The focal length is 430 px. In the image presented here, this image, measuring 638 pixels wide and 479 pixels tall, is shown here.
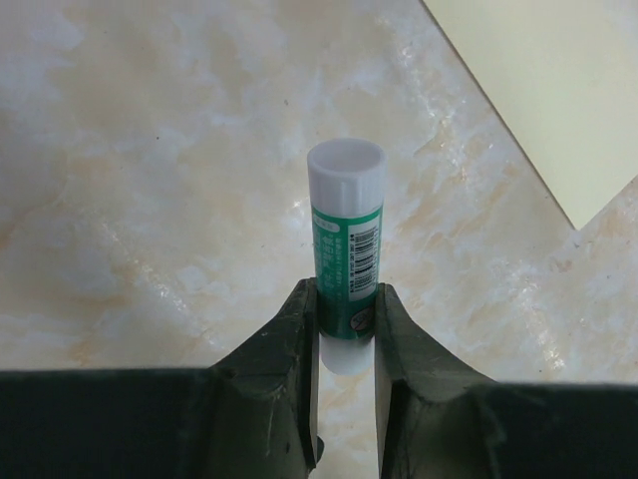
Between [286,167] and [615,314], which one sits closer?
[286,167]

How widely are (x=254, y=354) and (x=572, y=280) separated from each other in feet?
0.972

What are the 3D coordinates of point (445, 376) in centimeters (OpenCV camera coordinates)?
(2.1, 2.3, 7.1)

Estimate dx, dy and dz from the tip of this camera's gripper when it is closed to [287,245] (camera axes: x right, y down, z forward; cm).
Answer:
(-2.8, -1.6, 10.1)

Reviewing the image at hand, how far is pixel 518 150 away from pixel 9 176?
0.275 meters

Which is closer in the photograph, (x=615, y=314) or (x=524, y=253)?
(x=524, y=253)

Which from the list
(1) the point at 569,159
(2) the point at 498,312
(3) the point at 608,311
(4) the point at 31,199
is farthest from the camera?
(3) the point at 608,311

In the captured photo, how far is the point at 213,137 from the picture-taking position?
0.222 meters

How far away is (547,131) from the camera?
0.259 metres

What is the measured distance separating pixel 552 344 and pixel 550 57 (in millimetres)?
210

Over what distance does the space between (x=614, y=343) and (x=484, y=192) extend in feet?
0.639

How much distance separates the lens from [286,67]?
0.218 m

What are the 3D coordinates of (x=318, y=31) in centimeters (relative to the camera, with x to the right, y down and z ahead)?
(0.0, -10.4, 21.5)

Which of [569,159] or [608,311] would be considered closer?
[569,159]

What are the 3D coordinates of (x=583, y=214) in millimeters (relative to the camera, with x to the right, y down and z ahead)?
(183, -18, 286)

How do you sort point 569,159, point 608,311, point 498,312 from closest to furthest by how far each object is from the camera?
point 569,159 < point 498,312 < point 608,311

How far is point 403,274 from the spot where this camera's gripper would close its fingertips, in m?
0.131

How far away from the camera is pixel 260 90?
8.63 inches

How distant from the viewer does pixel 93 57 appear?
0.201 metres

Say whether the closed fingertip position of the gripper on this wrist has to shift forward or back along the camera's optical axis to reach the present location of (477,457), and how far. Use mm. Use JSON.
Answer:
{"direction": "back", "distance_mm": 107}

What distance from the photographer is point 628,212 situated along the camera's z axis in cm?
29.4

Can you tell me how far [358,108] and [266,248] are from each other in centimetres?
9.3

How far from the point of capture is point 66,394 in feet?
0.111

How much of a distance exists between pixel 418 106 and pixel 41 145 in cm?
19.0

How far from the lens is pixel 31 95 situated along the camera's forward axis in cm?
20.1

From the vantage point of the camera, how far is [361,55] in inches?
8.77

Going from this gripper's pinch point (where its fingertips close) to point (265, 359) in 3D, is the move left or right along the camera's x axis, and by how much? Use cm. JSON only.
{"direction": "left", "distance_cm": 2.0}
